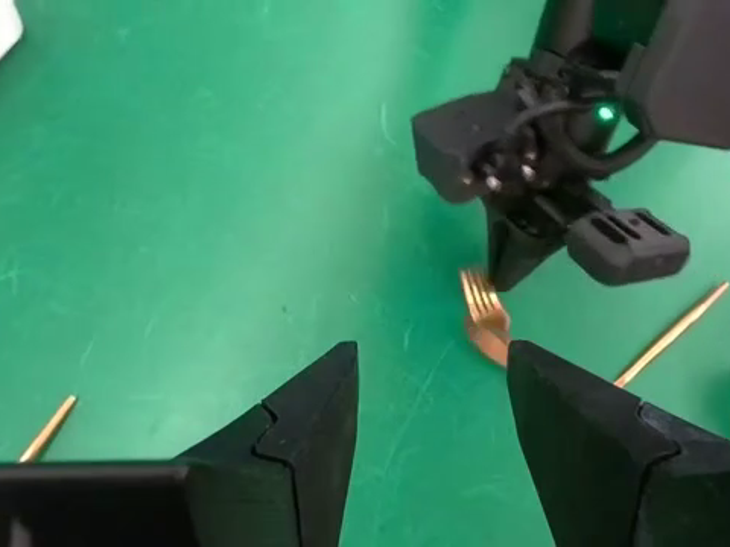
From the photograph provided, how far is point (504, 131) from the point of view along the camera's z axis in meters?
0.228

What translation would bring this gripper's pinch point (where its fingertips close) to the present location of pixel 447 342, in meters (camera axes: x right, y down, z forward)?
(0.041, 0.027, 0.224)

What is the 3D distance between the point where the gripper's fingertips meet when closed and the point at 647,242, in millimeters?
165

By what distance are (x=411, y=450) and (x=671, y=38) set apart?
0.810ft

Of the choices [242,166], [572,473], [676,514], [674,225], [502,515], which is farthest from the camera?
[674,225]

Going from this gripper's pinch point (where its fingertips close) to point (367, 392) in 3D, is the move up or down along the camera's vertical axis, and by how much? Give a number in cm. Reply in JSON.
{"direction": "down", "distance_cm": 5.5}

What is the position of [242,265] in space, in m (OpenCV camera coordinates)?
(-0.081, -0.006, 0.334)

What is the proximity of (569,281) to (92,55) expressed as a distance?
401 mm

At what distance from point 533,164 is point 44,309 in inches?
11.53

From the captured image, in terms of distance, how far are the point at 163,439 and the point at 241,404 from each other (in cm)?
4.6

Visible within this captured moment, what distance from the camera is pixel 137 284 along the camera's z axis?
0.319 meters

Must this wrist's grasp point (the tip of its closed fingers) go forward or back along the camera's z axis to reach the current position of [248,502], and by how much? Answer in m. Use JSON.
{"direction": "back", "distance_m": 0.063}

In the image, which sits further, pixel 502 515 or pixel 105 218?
pixel 105 218

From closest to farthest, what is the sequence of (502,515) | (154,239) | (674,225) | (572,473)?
(572,473) < (502,515) < (154,239) < (674,225)

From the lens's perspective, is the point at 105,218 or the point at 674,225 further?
the point at 674,225

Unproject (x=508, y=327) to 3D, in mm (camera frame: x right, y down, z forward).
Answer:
(101, 38, 340)

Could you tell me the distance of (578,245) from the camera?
23.6cm

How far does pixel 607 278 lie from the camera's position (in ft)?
0.730

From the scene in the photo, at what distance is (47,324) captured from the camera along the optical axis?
30.2 centimetres

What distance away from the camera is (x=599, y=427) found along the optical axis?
0.067 m

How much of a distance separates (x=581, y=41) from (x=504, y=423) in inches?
8.90

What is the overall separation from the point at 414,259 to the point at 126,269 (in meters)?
0.191

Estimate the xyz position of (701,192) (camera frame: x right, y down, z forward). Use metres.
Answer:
(0.299, -0.072, 0.420)

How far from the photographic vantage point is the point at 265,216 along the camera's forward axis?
0.351 m

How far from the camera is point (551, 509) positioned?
3.31 inches

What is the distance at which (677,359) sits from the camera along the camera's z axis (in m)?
0.349

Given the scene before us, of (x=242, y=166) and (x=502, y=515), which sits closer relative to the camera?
(x=502, y=515)
